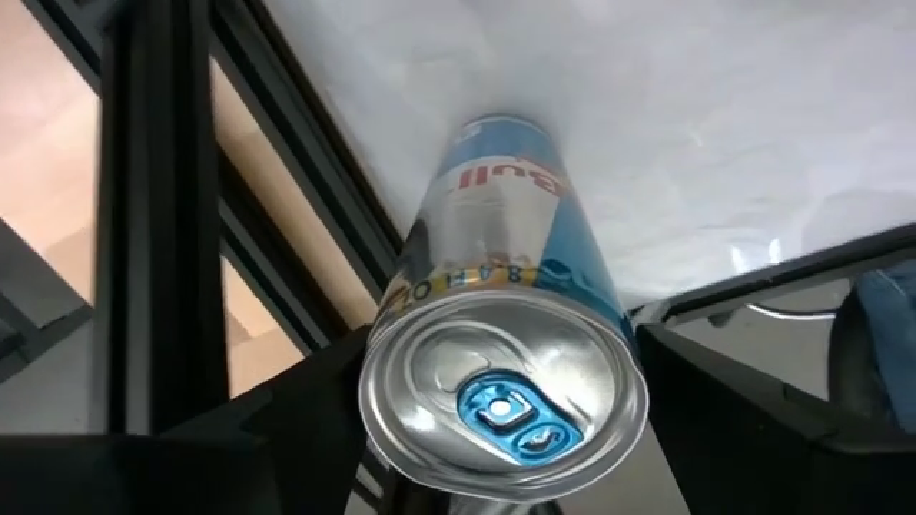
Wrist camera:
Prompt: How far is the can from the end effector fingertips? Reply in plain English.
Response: Approximately 27 mm.

